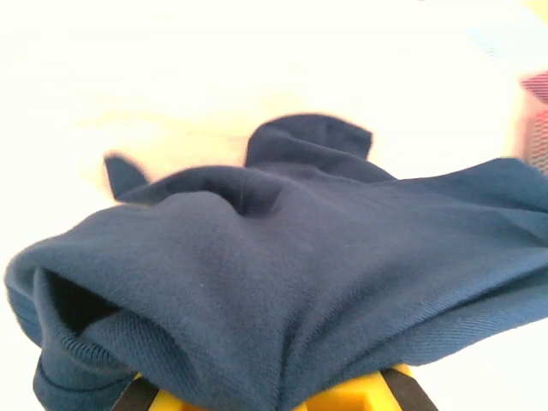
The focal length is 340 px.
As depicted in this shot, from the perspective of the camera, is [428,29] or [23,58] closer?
[23,58]

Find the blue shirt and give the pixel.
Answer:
[291, 282]

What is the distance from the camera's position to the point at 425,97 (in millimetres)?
494

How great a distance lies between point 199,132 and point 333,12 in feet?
0.832

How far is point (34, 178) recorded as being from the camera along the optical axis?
28.1cm

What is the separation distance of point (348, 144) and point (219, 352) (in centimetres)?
37.9

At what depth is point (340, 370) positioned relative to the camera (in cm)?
7.0

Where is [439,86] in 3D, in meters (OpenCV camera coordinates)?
(0.261, -0.183, 0.510)

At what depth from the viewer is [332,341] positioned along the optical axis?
0.241 feet

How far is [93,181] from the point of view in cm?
30.0

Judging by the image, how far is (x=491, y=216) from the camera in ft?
0.684

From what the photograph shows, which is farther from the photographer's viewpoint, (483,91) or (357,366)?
(483,91)

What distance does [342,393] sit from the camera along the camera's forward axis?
57mm

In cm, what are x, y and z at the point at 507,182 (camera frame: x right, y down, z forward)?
(17.7, -1.8, 24.7)

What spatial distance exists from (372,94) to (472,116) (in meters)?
0.207

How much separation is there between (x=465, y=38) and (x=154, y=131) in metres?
0.531

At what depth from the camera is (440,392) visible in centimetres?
44.6

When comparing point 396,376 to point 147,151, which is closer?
point 396,376
